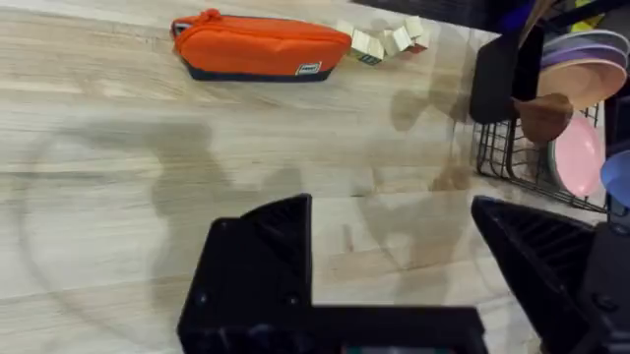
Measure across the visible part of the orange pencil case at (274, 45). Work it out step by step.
Actual span ≈ 22.2 cm
Edge pixels: (175, 44), (348, 47)
Span in pixels = √((348 − 175)² + (47 − 44)²) = 173 px
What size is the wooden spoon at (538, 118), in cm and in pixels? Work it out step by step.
Actual span ≈ 6.4 cm
Edge pixels: (522, 121), (570, 115)
Span in pixels = √((570 − 522)² + (121 − 115)²) = 48 px
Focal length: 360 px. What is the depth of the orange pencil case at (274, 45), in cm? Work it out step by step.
Depth = focal length × actual span ÷ span in pixels = 360 × 22.2 ÷ 173 = 46.2 cm
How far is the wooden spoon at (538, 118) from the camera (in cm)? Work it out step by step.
Depth = focal length × actual span ÷ span in pixels = 360 × 6.4 ÷ 48 = 48.0 cm
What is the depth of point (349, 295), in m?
0.581
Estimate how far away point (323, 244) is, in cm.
56.0
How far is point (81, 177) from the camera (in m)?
0.425
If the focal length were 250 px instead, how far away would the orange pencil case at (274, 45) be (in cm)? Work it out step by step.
Depth = focal length × actual span ÷ span in pixels = 250 × 22.2 ÷ 173 = 32.1 cm
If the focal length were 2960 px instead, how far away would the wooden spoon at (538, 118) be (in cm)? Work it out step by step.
Depth = focal length × actual span ÷ span in pixels = 2960 × 6.4 ÷ 48 = 394.7 cm
